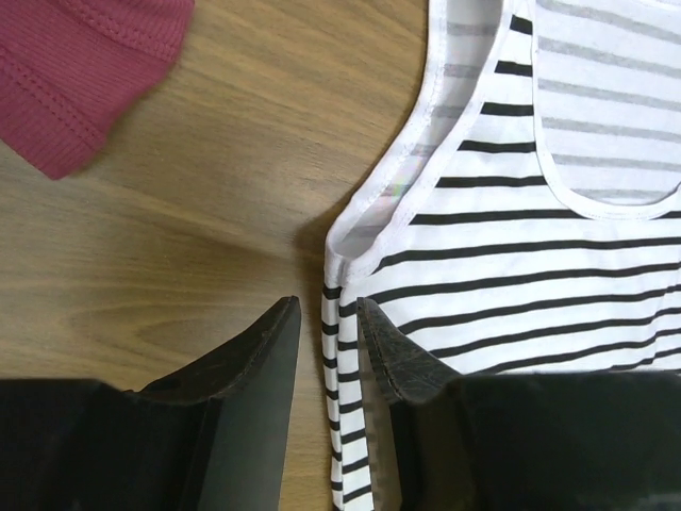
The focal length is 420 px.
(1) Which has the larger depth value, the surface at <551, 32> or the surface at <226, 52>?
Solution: The surface at <551, 32>
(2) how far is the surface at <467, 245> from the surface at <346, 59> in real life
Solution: 104 mm
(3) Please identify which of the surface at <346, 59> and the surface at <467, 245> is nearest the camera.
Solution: The surface at <346, 59>
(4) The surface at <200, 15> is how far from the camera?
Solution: 144 mm
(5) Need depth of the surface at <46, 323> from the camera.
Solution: 147 mm
